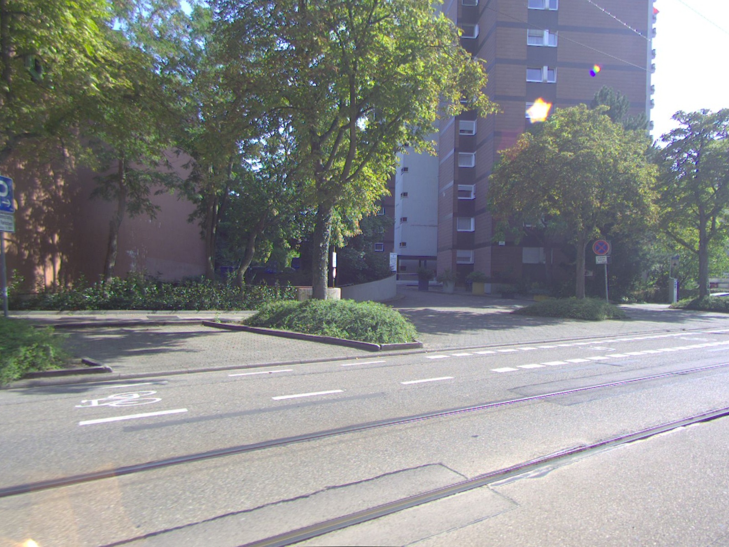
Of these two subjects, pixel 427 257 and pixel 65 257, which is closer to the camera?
pixel 65 257

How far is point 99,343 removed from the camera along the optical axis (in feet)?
29.1

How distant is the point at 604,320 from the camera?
16068mm

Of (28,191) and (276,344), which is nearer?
(276,344)

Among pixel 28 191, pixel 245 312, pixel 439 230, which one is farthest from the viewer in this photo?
pixel 439 230

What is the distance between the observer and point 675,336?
12.3m

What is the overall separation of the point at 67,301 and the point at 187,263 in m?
21.6

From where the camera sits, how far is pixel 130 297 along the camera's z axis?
578 inches

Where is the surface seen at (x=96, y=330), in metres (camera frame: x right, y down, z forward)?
(-6.21, 1.27, 10.29)

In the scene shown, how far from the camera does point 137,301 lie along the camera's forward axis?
49.1ft

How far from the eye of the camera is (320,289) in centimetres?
1285

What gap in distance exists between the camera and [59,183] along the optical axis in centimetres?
1816

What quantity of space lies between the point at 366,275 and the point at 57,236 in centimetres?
1789

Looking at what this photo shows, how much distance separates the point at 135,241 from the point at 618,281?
29.9m

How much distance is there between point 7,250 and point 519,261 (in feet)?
105

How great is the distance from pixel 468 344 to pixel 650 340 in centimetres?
483

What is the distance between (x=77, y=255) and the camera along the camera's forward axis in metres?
19.5

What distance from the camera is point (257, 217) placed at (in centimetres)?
1954

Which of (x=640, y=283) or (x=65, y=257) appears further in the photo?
(x=640, y=283)

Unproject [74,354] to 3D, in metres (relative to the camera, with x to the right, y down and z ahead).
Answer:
(-4.81, 1.29, 7.34)

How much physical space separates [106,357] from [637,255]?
2950 centimetres

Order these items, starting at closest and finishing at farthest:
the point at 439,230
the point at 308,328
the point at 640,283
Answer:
the point at 308,328
the point at 640,283
the point at 439,230

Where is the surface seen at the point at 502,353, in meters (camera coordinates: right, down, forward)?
(2.73, 1.53, 8.92)
